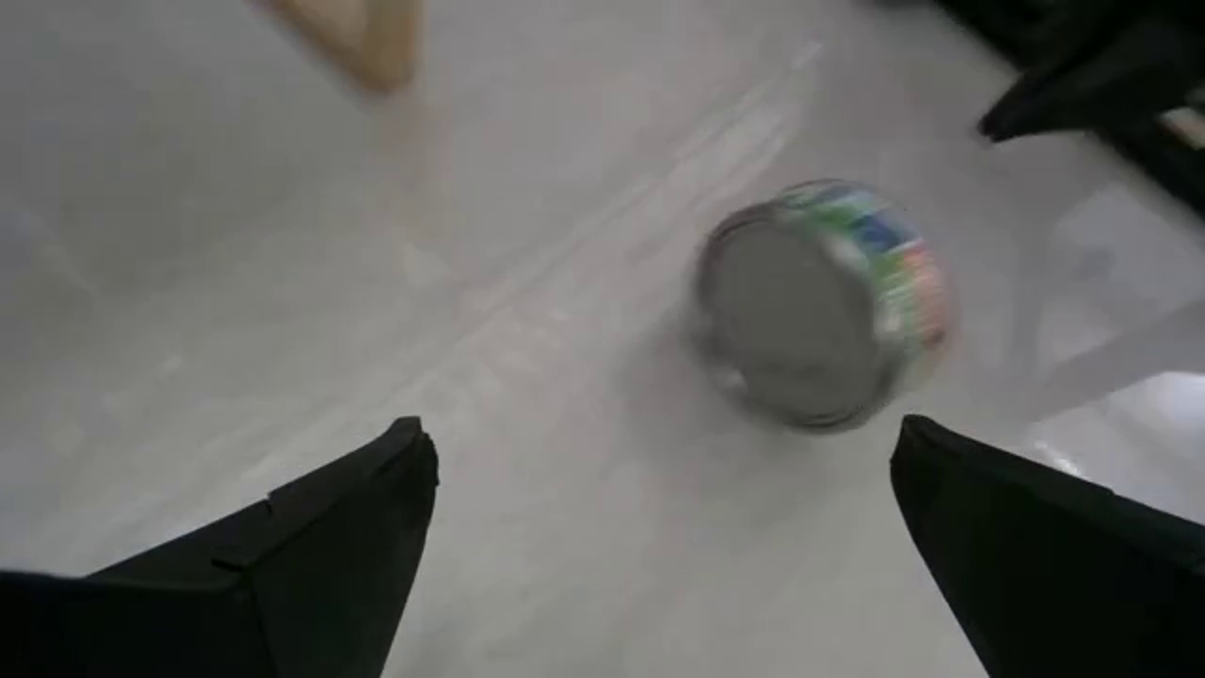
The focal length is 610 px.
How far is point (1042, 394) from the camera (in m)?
0.324
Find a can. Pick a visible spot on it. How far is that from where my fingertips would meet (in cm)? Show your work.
Where the fingertips would meet: pixel (664, 451), depth ≈ 11.0 cm
Can: pixel (821, 300), depth ≈ 19.1 cm
Forward = object depth - fingertip depth = 19.1 - 11.0 = 8.1 cm
Right of the fingertips ≈ 5.7 cm
Down from the fingertips ≈ -3.3 cm
Distance = sqrt(forward^2 + right^2 + down^2) = sqrt(8.1^2 + 5.7^2 + (-3.3)^2) = 10.4 cm
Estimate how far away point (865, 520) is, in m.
0.248
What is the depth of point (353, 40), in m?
0.260
